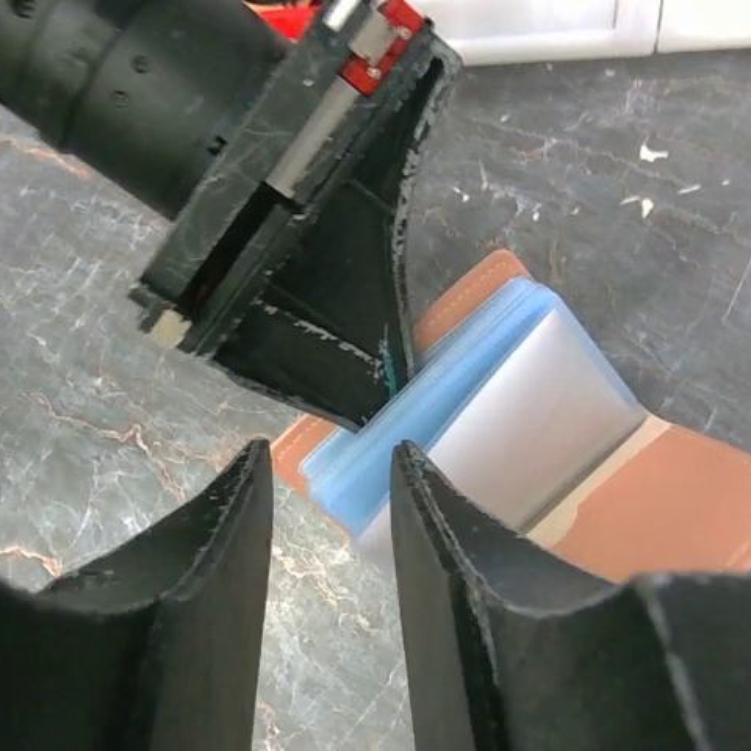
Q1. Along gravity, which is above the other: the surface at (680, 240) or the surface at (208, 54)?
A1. It's the surface at (208, 54).

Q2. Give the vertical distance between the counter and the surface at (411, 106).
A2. It's 12.4 cm up.

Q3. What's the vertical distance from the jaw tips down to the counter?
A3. The drop is 11.1 cm.

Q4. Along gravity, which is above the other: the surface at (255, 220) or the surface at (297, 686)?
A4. It's the surface at (255, 220).

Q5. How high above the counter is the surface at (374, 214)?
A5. It's 10.2 cm up.

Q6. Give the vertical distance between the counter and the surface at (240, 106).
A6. It's 14.0 cm up.

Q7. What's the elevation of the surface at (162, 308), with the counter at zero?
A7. It's 12.7 cm up.

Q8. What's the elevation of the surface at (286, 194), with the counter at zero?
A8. Its height is 12.6 cm.

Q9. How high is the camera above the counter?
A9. The camera is at 25.1 cm.

